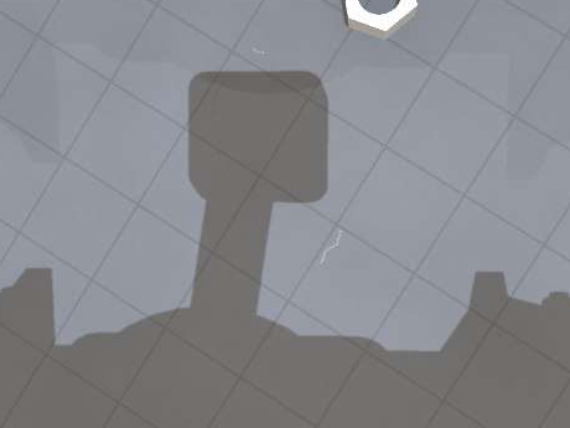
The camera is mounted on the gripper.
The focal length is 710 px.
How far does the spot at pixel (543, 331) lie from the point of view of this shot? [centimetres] It's 16.7 cm away.
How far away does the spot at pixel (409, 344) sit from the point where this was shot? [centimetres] The camera is 17.0 cm from the spot at pixel (409, 344).
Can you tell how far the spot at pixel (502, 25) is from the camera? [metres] Depth: 0.169 m.
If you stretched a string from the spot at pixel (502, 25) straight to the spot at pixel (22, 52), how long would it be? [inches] The distance is about 4.7 in.
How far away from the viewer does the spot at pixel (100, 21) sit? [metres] The spot at pixel (100, 21) sits about 0.180 m away.
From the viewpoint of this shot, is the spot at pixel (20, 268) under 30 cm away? Yes
